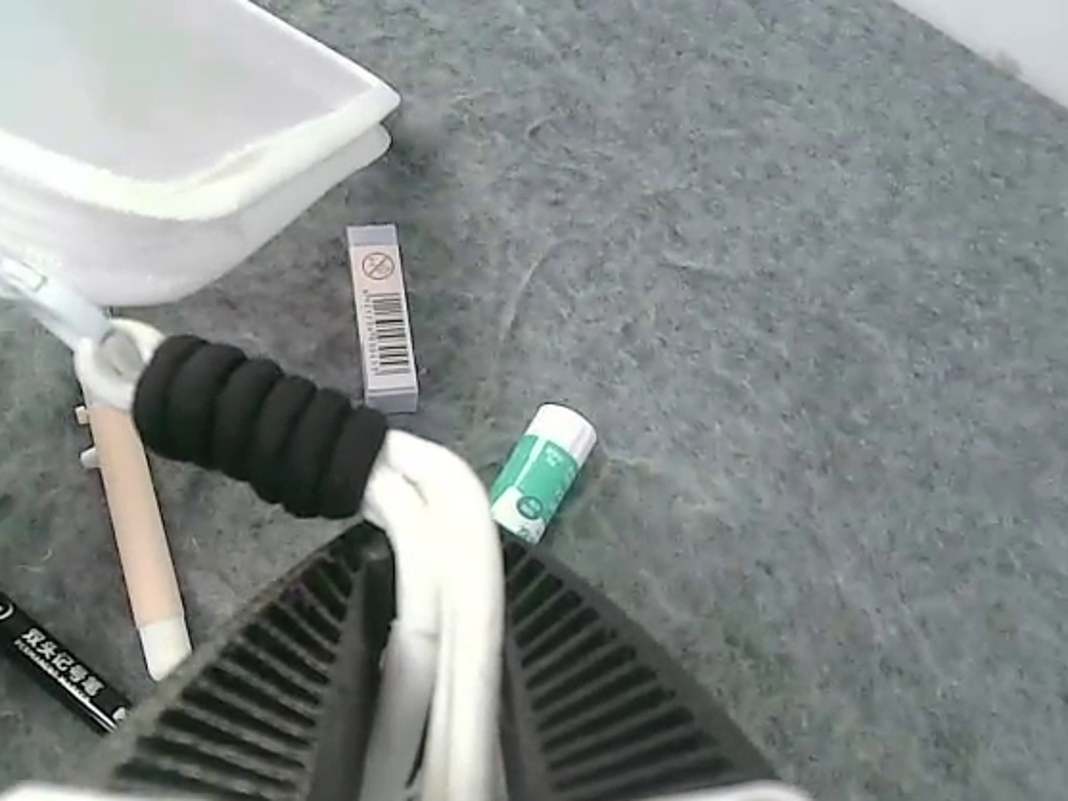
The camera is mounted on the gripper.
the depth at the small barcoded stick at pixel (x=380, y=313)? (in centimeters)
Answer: around 28.1 centimeters
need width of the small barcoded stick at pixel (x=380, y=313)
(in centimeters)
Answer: around 1.7 centimeters
